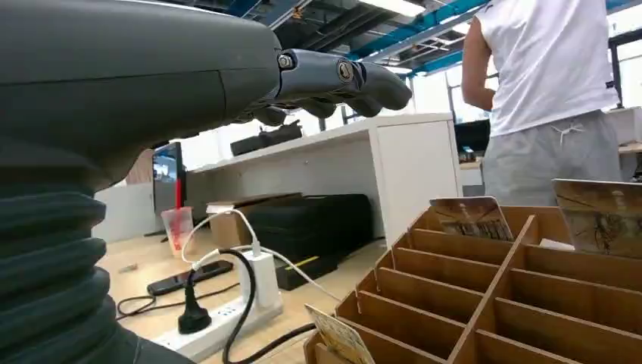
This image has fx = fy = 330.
### From the camera's point of view, is point <505, 216> or point <547, 316> farther away?
point <505, 216>

### Tell me how far into the scene point <486, 281> sits, measured from the camera. Answer in centimetres. Just the number.
25.8

### Which lies at the greater depth: point <512, 234> or point <340, 331>?
point <512, 234>

### Point <437, 204> is how far from the camera (centimetres)? Just the number.
29.6

### Find the real distance, not the image one, between point <340, 331> and point <505, 216>. Answer in centimetres. Just the number.
17.5

### Taking depth into account, what's the distance between point <547, 316> and point <437, 204> (centimetres)? Just the number.
12.6

